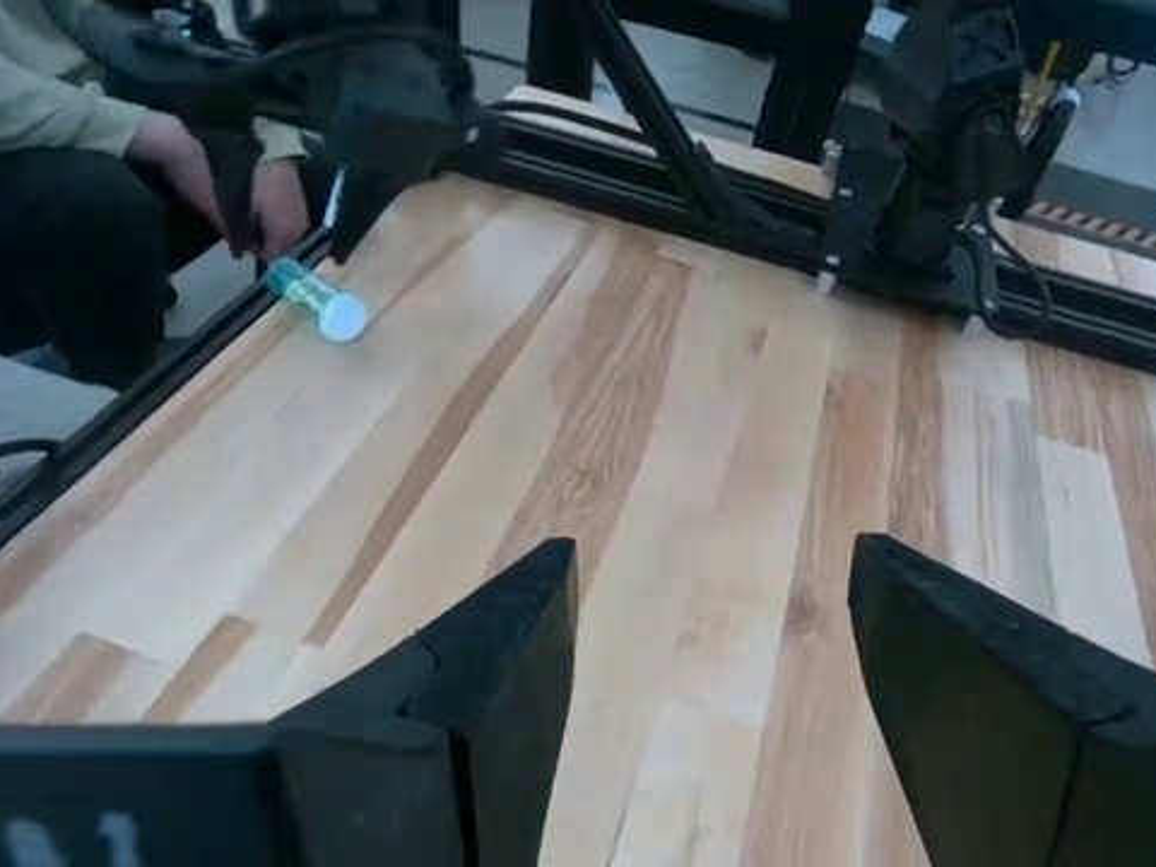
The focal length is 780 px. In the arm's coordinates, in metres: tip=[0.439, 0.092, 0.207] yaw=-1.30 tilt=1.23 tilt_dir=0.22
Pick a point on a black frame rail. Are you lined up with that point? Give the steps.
Black frame rail: pixel (222, 333)
Going straight down, the gripper lands: below the picture
Gap right in the picture ≈ -0.218 m
Gap up in the picture ≈ 0.288 m
Picture right, in the arm's axes = (cos(yaw), sin(yaw)) = (cos(-1.30), sin(-1.30)) = (0.267, -0.964)
Picture up, in the arm's axes = (-sin(yaw), cos(yaw)) = (0.964, 0.267)
Move = gap right × picture right + gap up × picture up = -0.218 × (0.267, -0.964) + 0.288 × (0.964, 0.267) = (0.219, 0.287) m
New position = tip + move = (0.439, 0.092) + (0.219, 0.287) = (0.658, 0.379) m
Length of the move = √(0.219² + 0.287²) = 0.361 m
Lined up (within 0.02 m)? 0.361 ≥ 0.02, so no
